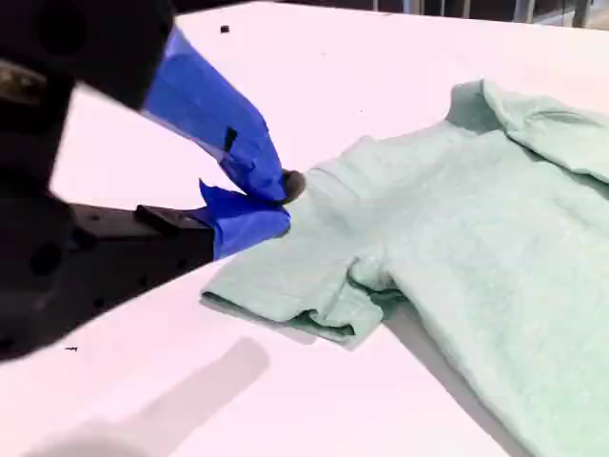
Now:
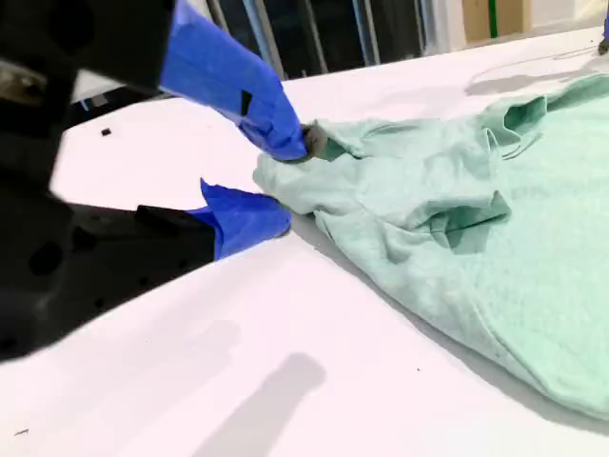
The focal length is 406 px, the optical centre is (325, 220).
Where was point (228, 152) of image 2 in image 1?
[334, 93]
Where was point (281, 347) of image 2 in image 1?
[323, 363]
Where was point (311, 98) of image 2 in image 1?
[443, 46]
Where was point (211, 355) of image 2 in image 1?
[254, 340]
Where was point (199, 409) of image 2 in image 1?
[227, 400]
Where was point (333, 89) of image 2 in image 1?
[472, 39]
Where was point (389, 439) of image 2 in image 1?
out of view
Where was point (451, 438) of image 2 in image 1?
out of view
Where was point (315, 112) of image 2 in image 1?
[442, 67]
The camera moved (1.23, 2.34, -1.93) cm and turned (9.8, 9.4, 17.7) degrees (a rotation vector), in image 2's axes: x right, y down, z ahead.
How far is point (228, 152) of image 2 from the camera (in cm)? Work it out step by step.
Match in image 1: (334, 93)
Lens distortion: too large to triangulate
Depth by eye ≈ 40.4 cm
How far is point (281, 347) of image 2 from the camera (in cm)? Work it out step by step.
Match in image 1: (323, 363)
Lens distortion: too large to triangulate
Depth by eye ≈ 13.5 cm
